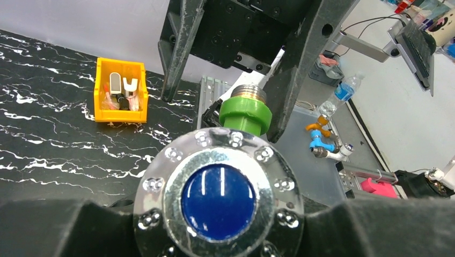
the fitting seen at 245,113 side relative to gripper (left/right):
right
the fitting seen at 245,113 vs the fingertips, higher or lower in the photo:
higher
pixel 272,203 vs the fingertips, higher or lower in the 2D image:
lower
